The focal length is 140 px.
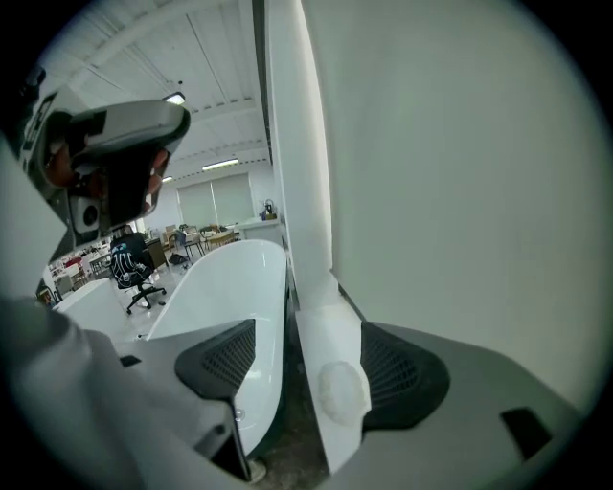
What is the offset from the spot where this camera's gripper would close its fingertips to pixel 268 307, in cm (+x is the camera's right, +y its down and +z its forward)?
(-25.0, 34.8, 83.7)

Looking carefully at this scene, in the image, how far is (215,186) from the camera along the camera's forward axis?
4890 millimetres

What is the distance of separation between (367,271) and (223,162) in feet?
16.119

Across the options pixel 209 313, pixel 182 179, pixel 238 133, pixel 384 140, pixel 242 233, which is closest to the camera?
pixel 384 140

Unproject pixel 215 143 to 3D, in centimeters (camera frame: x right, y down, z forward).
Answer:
(-223.7, -265.0, 279.1)

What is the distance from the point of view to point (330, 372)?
1.160ft

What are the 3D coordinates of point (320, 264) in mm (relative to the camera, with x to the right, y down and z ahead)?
(59, 63, 591)

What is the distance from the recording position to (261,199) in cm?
523.2

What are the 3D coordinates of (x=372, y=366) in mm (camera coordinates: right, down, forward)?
(40, 71, 70)

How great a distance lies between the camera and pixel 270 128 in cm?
230.4

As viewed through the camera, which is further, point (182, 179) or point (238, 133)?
point (182, 179)

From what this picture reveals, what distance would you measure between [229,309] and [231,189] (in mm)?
5472

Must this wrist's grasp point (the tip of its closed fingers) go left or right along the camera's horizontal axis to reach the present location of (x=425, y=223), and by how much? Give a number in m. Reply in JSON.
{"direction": "right", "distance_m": 0.168}

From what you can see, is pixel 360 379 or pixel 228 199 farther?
pixel 228 199

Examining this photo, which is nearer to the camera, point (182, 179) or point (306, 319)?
point (306, 319)

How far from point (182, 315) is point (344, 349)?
0.824m

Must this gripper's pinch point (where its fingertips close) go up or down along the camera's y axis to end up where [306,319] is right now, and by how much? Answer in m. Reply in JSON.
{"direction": "down", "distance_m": 0.244}

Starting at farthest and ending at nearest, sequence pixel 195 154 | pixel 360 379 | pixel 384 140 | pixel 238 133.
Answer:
pixel 195 154 → pixel 238 133 → pixel 360 379 → pixel 384 140

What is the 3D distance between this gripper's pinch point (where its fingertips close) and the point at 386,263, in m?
0.231

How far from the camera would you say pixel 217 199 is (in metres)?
5.059

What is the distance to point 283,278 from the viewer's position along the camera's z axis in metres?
0.674

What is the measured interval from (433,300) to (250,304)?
1070 mm

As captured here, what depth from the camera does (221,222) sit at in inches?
209.48

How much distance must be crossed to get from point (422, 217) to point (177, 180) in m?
7.239

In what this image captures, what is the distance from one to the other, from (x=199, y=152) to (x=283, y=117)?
14.406 feet

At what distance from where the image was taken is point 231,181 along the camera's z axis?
4.953 m

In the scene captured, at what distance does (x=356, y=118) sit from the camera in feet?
0.787
